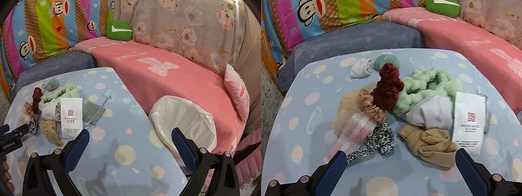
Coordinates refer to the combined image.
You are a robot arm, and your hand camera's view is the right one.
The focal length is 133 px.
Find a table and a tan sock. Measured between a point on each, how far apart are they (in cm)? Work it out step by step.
Table: at (399, 189), depth ≈ 17.8 cm
Tan sock: at (429, 145), depth ≈ 19.3 cm
Difference across the image ≈ 8.1 cm
Depth difference = 19.3 − 17.8 = 1.5 cm
Distance = √(difference across the image² + depth difference²) = √(8.1² + 1.5²) = 8.2 cm
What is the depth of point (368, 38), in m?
0.585
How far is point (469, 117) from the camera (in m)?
0.211
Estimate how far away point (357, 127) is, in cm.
20.1
